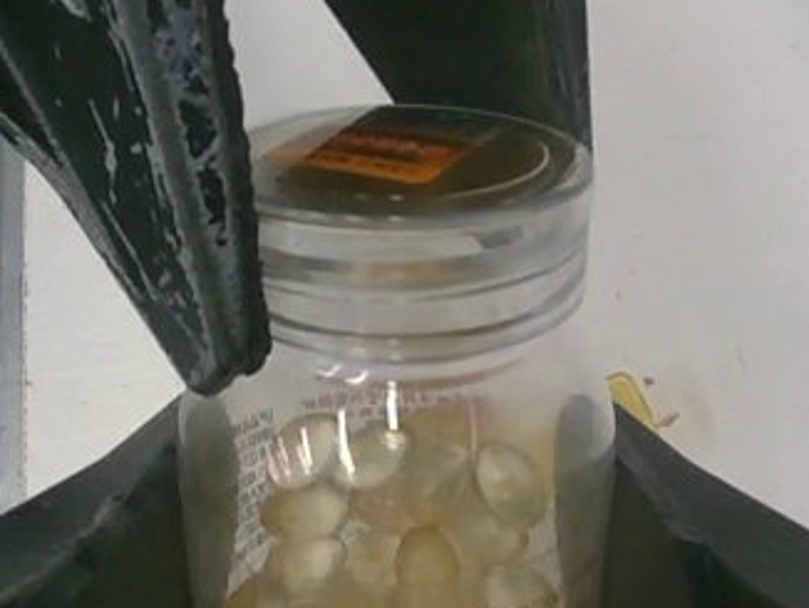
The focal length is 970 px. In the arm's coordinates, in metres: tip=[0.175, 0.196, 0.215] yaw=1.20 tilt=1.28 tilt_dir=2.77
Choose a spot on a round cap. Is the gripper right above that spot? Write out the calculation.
Round cap: pixel (410, 157)
Where the gripper would land: (399, 406)
Error right in the picture ≈ 0.002 m
Error up in the picture ≈ 0.009 m
Picture right, in the arm's axes = (cos(yaw), sin(yaw)) = (cos(1.20), sin(1.20)) = (0.362, 0.932)
Picture up, in the arm's axes = (-sin(yaw), cos(yaw)) = (-0.932, 0.362)
Move = error right × picture right + error up × picture up = 0.002 × (0.362, 0.932) + 0.009 × (-0.932, 0.362) = (-0.008, 0.005) m
New position = tip + move = (0.175, 0.196) + (-0.008, 0.005) = (0.167, 0.201) m
Distance to move = √((-0.008)² + 0.005²) = 0.009 m
Lined up (within 0.02 m)? 0.009 < 0.02, so yes
